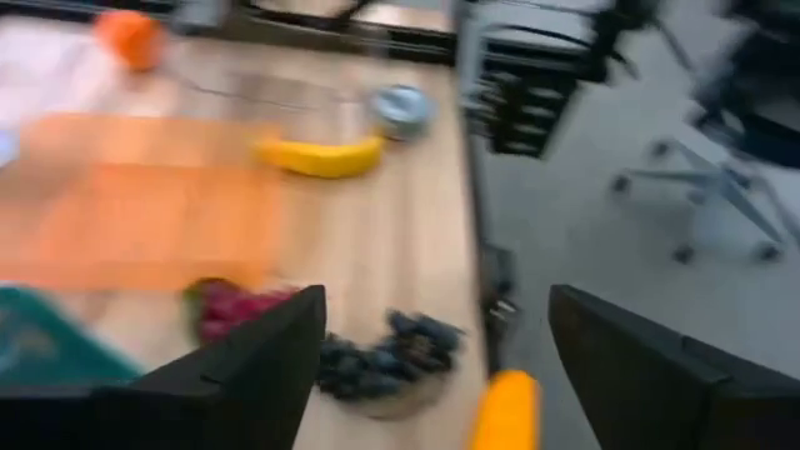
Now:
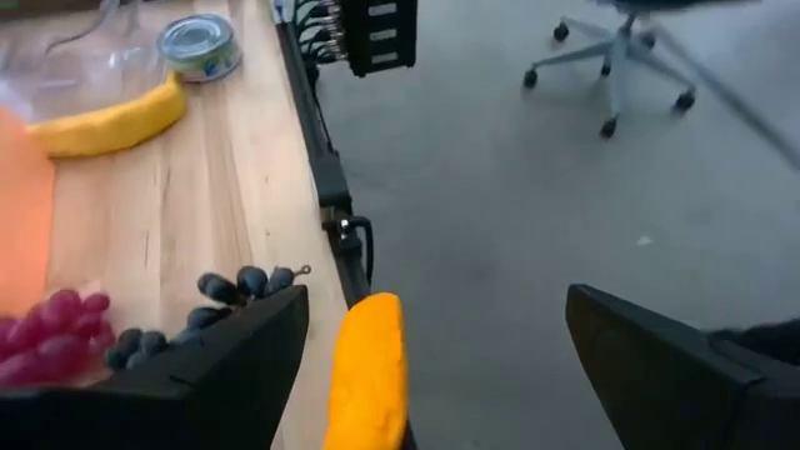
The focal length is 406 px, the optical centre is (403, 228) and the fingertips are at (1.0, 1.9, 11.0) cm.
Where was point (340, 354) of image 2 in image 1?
[489, 413]
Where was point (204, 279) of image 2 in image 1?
[391, 314]
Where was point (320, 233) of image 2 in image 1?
[473, 302]
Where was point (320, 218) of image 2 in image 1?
[477, 291]
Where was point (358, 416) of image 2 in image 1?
out of view
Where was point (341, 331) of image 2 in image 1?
[493, 394]
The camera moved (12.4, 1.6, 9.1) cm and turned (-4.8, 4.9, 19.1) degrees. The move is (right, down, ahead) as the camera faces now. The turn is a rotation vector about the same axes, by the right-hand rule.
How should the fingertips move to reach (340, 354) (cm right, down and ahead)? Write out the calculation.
In image 1: (489, 413)
Lens distortion: small
Without the rotation = (489, 413) rotated by (4.8, -4.9, -19.1) degrees = (499, 340)
Disparity in x = 499 - 340 = 159 px
Pixels from centre = 499 - 403 = 96 px
Depth = (focal length * move right - pixels from centre * move ahead) / disparity = (406 * 12.4 - 96 * 9.1) / 159 = (5034.4 - 873.6) / 159 = 4160.8 / 159 = 26.2 cm
Right of the camera = (x - centre x) * depth / focal length = (340 - 403) * 26.2 / 406 = -4.1 cm
Down from the camera = (y - centre y) * depth / focal length = (354 - 228) * 26.2 / 406 = 8.1 cm
From the fingertips = (right, down, depth) - fingertips = (-4.1, 8.1, 26.2) - (1.0, 1.9, 11.0) = (-5.1, 6.2, 15.2) cm
Between the fingers? no
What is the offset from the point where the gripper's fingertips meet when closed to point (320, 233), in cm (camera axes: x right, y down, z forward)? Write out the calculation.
In image 1: (473, 302)
Lens distortion: small
Without the rotation = (473, 302) rotated by (4.8, -4.9, -19.1) degrees = (452, 247)
Disparity in x = 452 - 320 = 132 px
Pixels from centre = 452 - 403 = 49 px
Depth = (focal length * move right - pixels from centre * move ahead) / disparity = (406 * 12.4 - 49 * 9.1) / 132 = (5034.4 - 445.9) / 132 = 4588.5 / 132 = 34.8 cm
Right of the camera = (x - centre x) * depth / focal length = (320 - 403) * 34.8 / 406 = -7.1 cm
Down from the camera = (y - centre y) * depth / focal length = (233 - 228) * 34.8 / 406 = 0.4 cm
From the fingertips = (right, down, depth) - fingertips = (-7.1, 0.4, 34.8) - (1.0, 1.9, 11.0) = (-8.1, -1.5, 23.8) cm
Between the fingers? no
